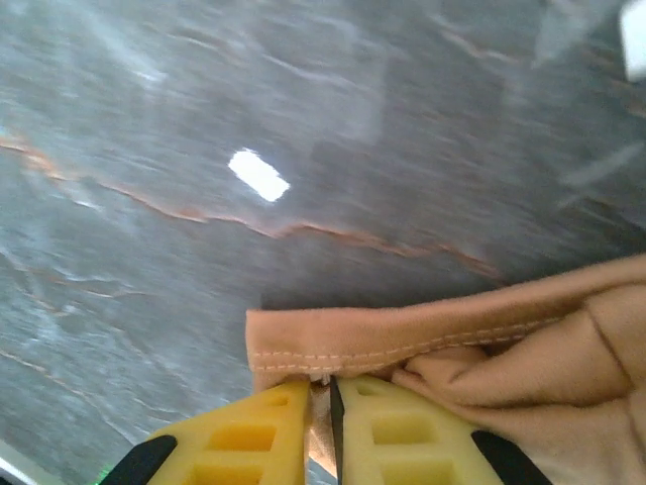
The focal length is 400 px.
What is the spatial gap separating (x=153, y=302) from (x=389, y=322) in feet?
0.188

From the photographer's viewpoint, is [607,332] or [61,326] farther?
[61,326]

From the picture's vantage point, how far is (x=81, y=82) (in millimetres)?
76

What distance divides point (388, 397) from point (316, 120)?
0.169 ft

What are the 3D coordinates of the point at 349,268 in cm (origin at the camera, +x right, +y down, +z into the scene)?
(0.6, 0.5, 7.9)

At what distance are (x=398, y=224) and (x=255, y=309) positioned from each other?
1.50 inches

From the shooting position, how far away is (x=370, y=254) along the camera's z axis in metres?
0.076

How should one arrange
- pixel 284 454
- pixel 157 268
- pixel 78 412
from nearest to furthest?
pixel 284 454, pixel 157 268, pixel 78 412

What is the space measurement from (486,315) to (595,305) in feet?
0.056

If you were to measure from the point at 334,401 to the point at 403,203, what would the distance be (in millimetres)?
40

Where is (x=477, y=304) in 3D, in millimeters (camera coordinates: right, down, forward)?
(29, 11, 72)

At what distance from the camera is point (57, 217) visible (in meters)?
0.093

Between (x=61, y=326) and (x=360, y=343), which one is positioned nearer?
(x=360, y=343)

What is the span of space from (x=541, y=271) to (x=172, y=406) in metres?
0.102

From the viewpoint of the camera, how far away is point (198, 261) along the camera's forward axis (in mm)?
88

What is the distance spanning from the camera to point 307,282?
0.083m

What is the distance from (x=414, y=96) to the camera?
0.062 m

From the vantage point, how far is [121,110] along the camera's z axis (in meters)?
0.076

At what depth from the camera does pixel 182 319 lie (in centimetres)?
9.7

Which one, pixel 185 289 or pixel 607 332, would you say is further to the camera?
pixel 185 289

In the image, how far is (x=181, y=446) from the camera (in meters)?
0.062

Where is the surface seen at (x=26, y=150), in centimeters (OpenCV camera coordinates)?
(-6.4, -2.0, 8.6)

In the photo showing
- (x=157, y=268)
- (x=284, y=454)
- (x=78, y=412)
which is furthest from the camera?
(x=78, y=412)
